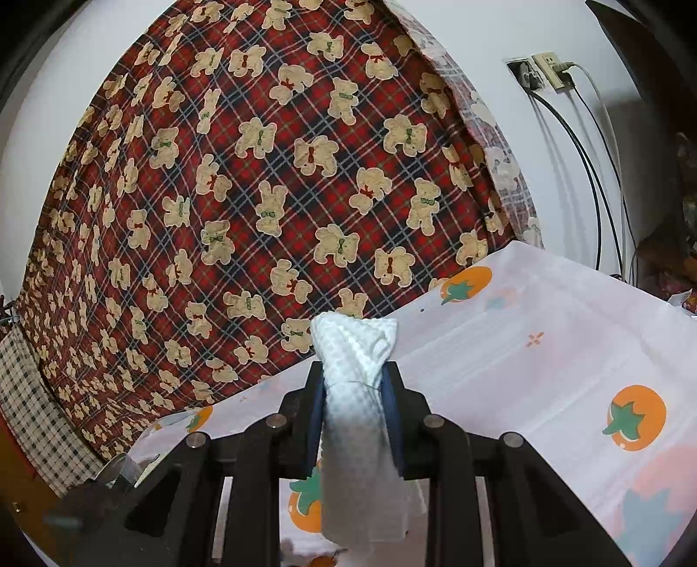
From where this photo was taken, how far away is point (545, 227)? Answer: Around 39.2 cm
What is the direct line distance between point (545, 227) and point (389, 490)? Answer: Around 51.4 cm
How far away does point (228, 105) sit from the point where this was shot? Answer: Around 29.7 cm
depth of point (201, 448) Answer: Around 6.1 cm
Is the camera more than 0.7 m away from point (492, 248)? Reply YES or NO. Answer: NO
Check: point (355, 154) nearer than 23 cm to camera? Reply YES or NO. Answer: NO
